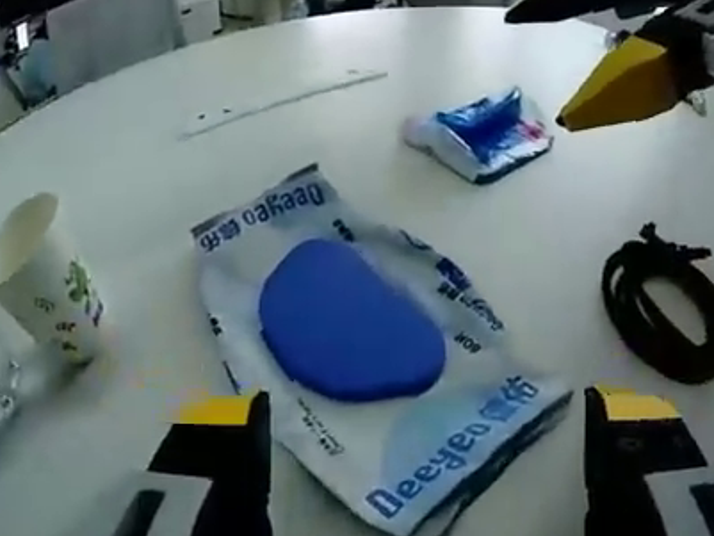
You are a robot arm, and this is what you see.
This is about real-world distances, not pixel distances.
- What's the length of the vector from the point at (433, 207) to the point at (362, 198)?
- Approx. 5.3 cm.
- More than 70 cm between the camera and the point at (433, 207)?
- No.
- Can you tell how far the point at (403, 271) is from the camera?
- Approx. 21.4 cm.
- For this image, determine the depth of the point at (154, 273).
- Approx. 23.0 cm.
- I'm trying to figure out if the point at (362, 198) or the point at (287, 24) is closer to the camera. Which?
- The point at (362, 198).
